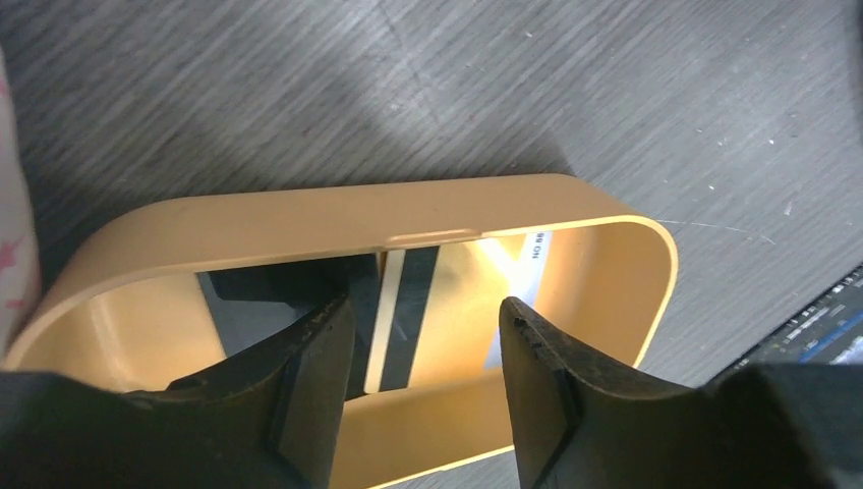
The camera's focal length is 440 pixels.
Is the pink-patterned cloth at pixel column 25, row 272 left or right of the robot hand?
Left.
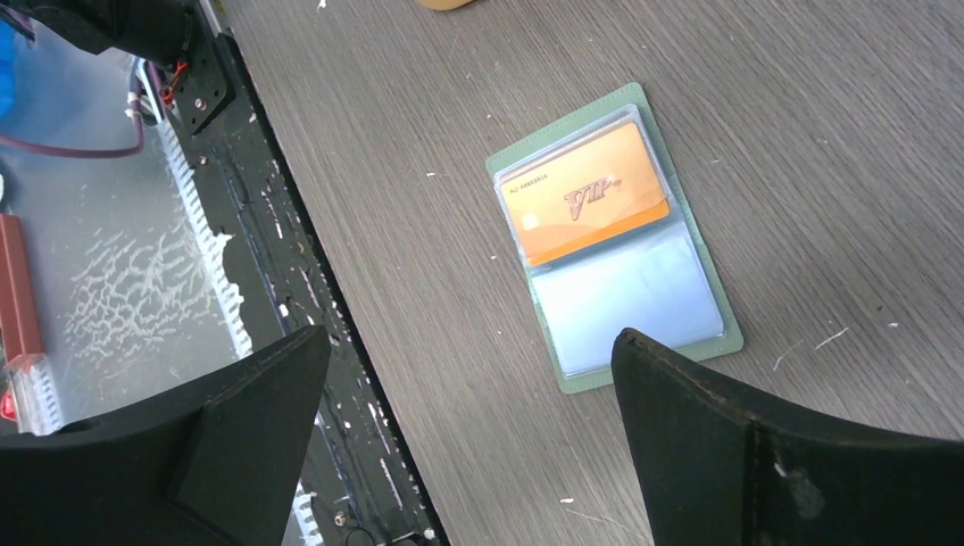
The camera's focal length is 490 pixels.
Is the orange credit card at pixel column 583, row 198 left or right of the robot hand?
Right.
